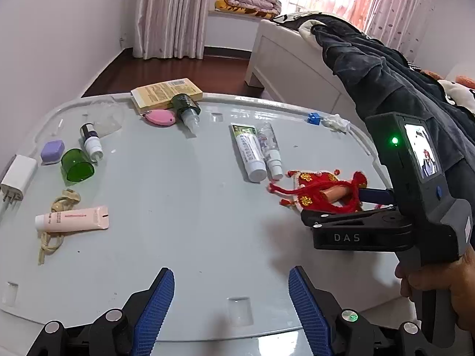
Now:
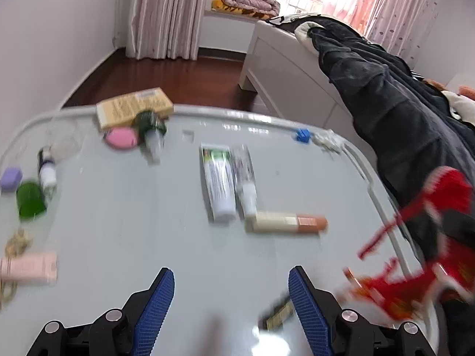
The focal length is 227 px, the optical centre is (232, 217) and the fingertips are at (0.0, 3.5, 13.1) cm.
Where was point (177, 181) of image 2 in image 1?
[213, 150]
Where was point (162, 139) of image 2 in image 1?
[197, 118]
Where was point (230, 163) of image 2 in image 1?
[257, 137]
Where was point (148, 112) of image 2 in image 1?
[183, 96]
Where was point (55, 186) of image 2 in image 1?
[101, 155]
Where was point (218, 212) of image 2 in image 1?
[252, 171]
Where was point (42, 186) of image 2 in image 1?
[88, 154]
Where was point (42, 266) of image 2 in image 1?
[93, 218]
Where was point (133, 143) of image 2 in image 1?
[171, 120]
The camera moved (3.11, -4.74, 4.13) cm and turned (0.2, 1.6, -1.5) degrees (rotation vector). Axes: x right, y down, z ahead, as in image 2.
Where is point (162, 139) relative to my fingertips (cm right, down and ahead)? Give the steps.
In image 1: (197, 118)
Lens distortion: too large to triangulate
Estimated depth ≈ 25.5 cm
Right of the camera ≈ -8.6 cm
Down from the camera ≈ -9.4 cm
From the fingertips = (right, down, depth) - fingertips = (-8.6, -9.4, 25.5) - (0.0, 3.5, 13.1) = (-8.6, -12.9, 12.4) cm
Between the fingers? no
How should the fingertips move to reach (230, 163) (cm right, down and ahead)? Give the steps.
In image 1: (257, 137)
Lens distortion: too large to triangulate
Estimated depth ≈ 26.5 cm
Right of the camera = (x - centre x) * depth / focal length = (230 - 232) * 26.5 / 227 = -0.2 cm
Down from the camera = (y - centre y) * depth / focal length = (163 - 217) * 26.5 / 227 = -6.3 cm
From the fingertips = (right, down, depth) - fingertips = (-0.2, -6.3, 26.5) - (0.0, 3.5, 13.1) = (-0.2, -9.8, 13.4) cm
Between the fingers? no
